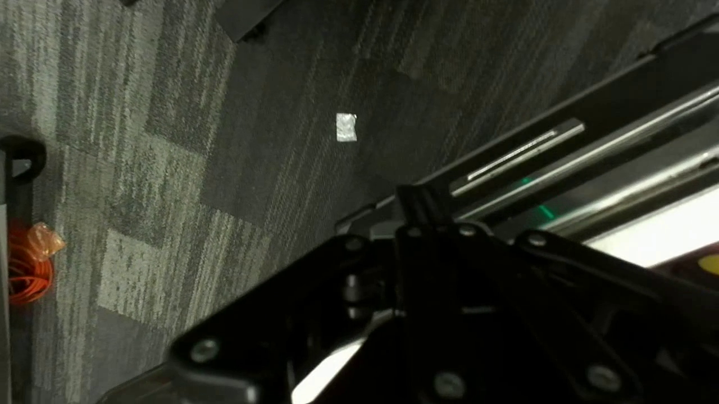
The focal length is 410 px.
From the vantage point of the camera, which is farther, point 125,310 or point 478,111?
point 125,310

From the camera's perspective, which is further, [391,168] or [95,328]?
[95,328]

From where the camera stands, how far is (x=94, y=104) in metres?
1.404

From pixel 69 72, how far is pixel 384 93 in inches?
41.98

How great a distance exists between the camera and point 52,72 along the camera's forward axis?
54.95 inches

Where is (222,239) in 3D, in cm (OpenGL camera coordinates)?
(-49.4, -12.7, -146.9)

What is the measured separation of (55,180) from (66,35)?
528 mm

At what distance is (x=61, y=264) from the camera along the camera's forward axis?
1.662 m

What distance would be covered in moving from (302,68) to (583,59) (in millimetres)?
769

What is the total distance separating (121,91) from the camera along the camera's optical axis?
136.9cm

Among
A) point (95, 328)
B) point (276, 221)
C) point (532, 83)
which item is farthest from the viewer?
point (95, 328)

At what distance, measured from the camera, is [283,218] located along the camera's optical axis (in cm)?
139.4

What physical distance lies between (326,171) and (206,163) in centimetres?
41.8

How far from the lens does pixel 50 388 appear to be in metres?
1.925

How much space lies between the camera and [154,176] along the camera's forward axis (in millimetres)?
1446

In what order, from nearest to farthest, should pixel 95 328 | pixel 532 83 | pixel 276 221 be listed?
pixel 532 83 < pixel 276 221 < pixel 95 328

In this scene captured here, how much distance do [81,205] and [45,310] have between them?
1.916 feet

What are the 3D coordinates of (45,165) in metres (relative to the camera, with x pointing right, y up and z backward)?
(-1.168, 0.143, -1.525)

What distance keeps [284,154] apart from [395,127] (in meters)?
0.368

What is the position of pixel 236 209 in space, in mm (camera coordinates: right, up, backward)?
(-429, -16, -1419)

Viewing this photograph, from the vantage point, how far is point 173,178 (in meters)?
1.432

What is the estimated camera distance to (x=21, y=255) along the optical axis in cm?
165.2

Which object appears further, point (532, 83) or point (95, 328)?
point (95, 328)
